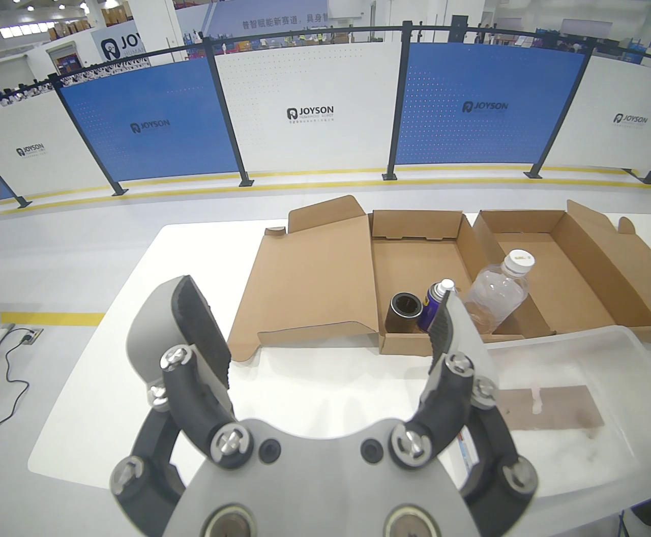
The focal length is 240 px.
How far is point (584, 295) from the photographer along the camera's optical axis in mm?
458

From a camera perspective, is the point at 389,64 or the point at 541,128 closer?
the point at 389,64

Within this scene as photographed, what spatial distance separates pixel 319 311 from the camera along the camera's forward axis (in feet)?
1.40

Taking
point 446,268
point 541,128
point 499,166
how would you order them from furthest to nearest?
point 499,166
point 541,128
point 446,268

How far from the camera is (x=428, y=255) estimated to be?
55.3cm

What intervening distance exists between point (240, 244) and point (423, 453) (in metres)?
0.62

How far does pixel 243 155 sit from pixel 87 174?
6.094 feet

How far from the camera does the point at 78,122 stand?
2116mm

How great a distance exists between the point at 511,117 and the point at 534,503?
2.83m

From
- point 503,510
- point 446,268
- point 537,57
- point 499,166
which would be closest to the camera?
point 503,510

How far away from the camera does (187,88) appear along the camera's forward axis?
1.95 metres

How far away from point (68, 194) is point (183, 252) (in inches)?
137.96

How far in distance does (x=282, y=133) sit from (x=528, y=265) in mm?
2438

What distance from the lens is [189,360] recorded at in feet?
0.26

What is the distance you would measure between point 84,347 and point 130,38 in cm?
326.5

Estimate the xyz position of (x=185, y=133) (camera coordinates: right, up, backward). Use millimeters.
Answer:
(-1278, 1373, -2221)

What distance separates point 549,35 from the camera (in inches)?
62.95

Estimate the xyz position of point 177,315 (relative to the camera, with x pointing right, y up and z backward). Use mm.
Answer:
(-54, -13, -90)

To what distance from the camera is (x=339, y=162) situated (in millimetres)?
2427

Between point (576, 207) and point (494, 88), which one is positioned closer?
point (576, 207)

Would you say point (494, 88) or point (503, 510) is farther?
point (494, 88)

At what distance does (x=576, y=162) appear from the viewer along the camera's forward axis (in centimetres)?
225.5

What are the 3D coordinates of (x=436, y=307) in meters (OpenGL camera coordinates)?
(0.177, -0.042, -0.372)
